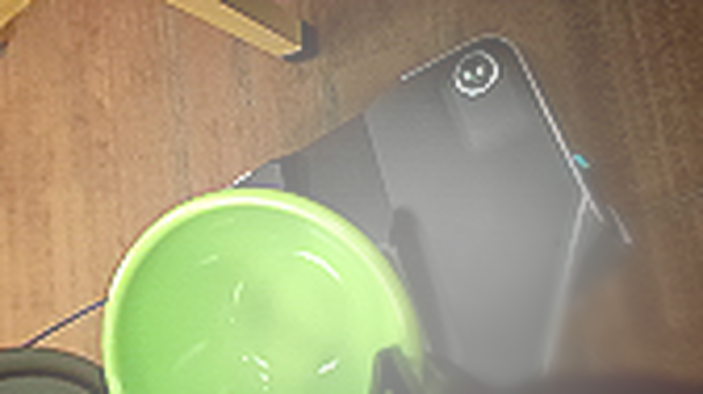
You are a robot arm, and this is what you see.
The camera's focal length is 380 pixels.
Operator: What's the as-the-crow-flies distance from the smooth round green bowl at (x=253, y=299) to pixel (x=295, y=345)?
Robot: I get 3 cm.
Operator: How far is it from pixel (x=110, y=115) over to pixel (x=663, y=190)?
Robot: Straight line: 168 cm.
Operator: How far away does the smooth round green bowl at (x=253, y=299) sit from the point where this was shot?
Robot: About 16 cm from the camera.
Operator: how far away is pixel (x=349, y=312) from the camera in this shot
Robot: 15 cm from the camera.
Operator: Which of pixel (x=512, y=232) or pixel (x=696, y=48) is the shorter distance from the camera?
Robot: Pixel (x=512, y=232) is closer.
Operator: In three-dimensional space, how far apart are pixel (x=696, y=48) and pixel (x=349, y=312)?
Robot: Approximately 74 cm.
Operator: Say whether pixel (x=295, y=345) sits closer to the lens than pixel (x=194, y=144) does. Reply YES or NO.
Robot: YES
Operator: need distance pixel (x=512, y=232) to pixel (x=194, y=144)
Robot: Around 104 cm.
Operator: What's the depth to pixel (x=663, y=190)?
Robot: 61 cm or so.
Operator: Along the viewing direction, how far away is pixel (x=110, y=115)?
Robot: The camera is 145 cm from pixel (x=110, y=115).
